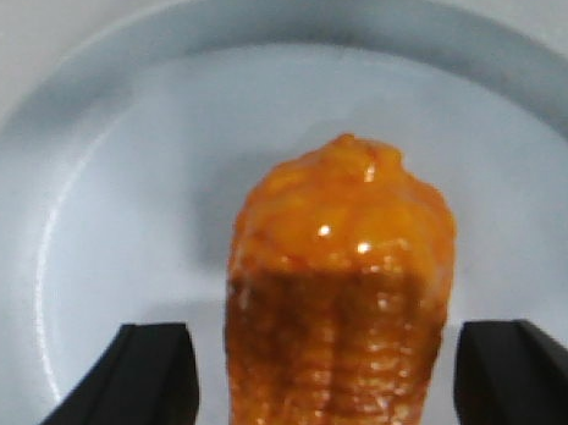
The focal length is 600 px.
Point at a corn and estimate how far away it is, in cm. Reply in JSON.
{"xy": [341, 264], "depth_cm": 10.3}
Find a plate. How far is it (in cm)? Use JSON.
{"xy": [112, 183], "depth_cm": 14.6}
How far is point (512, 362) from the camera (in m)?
0.100
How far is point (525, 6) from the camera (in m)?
0.120
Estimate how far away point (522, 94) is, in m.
0.121
